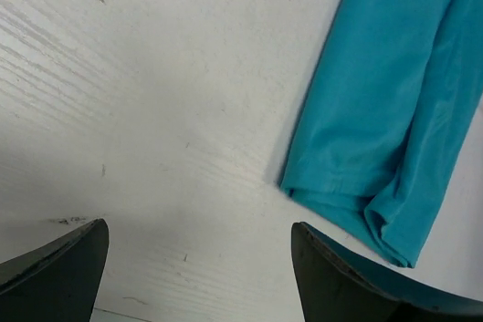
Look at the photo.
How much further along its pointing direction must the tool tip go to reach the level of the teal fabric seen at [415, 39]? Use metres. Reply in plain English.
0.185 meters ahead.
Which way to the teal fabric seen at [415, 39] from the tool tip, left or right? Reply in plain English.
The teal fabric seen at [415, 39]? right.
